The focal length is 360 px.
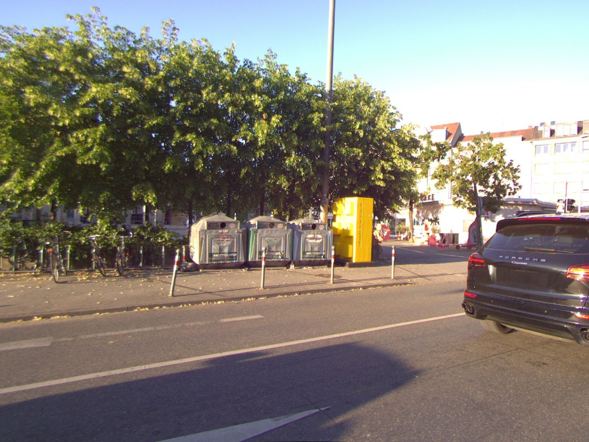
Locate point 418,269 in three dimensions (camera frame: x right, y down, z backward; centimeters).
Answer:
(426, 159, -1223)

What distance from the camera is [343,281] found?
946 centimetres

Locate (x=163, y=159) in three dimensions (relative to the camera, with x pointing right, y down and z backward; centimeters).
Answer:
(-382, -172, -1081)

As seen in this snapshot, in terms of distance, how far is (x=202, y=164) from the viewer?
1162 centimetres

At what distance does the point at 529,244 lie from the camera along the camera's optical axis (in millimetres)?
3850

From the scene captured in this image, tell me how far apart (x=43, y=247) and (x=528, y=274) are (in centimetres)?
1136

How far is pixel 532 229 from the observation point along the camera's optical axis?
3.96 meters

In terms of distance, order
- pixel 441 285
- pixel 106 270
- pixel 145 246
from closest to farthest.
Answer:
pixel 441 285
pixel 106 270
pixel 145 246

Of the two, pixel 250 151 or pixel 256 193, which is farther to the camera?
pixel 256 193

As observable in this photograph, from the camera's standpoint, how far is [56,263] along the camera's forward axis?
9.14 m

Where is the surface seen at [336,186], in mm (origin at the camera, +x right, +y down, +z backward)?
(1717, -1355, -14679)

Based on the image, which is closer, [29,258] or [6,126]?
[6,126]

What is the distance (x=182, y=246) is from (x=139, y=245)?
1222 mm

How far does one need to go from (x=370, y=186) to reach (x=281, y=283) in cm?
734

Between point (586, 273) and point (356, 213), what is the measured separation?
9.64m

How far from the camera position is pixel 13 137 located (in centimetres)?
964

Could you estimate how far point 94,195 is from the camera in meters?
10.4

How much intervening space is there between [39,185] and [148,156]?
2869 mm

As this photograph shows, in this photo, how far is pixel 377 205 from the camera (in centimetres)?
1512

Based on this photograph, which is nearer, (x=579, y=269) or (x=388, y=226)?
(x=579, y=269)

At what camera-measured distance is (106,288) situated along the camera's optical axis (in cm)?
807

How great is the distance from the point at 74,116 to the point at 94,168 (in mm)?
1412

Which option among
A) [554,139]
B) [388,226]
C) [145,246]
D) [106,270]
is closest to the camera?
[106,270]
